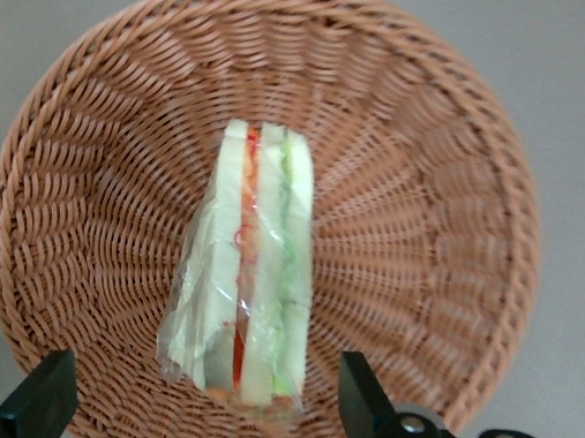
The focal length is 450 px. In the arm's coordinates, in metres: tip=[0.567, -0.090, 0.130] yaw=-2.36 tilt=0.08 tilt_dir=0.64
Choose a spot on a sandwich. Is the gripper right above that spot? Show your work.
Sandwich: at (247, 278)
Spot straight below the gripper: (216, 341)
Offset right in the picture ≈ 0.012 m
Offset up in the picture ≈ 0.022 m
Picture right, in the arm's axes = (cos(yaw), sin(yaw)) = (cos(-2.36), sin(-2.36)) = (-0.710, -0.704)
Picture up, in the arm's axes = (-sin(yaw), cos(yaw)) = (0.704, -0.710)
Move = offset right × picture right + offset up × picture up = 0.012 × (-0.710, -0.704) + 0.022 × (0.704, -0.710) = (0.007, -0.024) m
Target = tip + move = (0.567, -0.090) + (0.007, -0.024) = (0.574, -0.114) m
Length of the move = √(0.007² + (-0.024)²) = 0.025 m
Lined up (within 0.02 m)? 0.025 ≥ 0.02, so no
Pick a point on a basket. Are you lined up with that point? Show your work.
Basket: at (414, 220)
Spot straight below the gripper: (216, 341)
Offset right in the picture ≈ 0.107 m
Offset up in the picture ≈ 0.030 m
Picture right, in the arm's axes = (cos(yaw), sin(yaw)) = (cos(-2.36), sin(-2.36)) = (-0.710, -0.704)
Picture up, in the arm's axes = (-sin(yaw), cos(yaw)) = (0.704, -0.710)
Move = offset right × picture right + offset up × picture up = 0.107 × (-0.710, -0.704) + 0.030 × (0.704, -0.710) = (-0.055, -0.097) m
Target = tip + move = (0.567, -0.090) + (-0.055, -0.097) = (0.512, -0.187) m
Length of the move = √((-0.055)² + (-0.097)²) = 0.112 m
Lined up (within 0.02 m)? 0.112 ≥ 0.02, so no
